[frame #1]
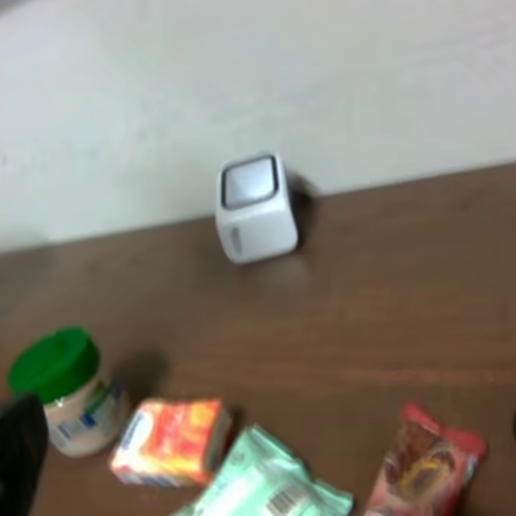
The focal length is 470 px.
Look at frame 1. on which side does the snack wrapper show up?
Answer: left
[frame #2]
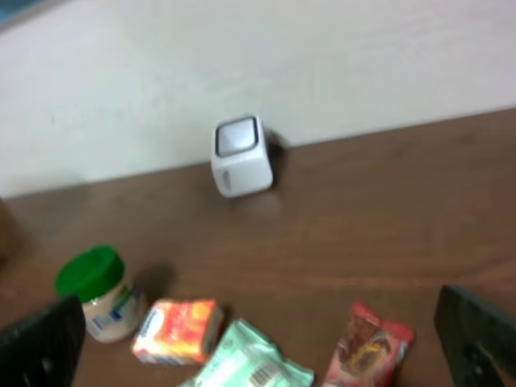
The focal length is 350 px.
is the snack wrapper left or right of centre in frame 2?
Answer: left
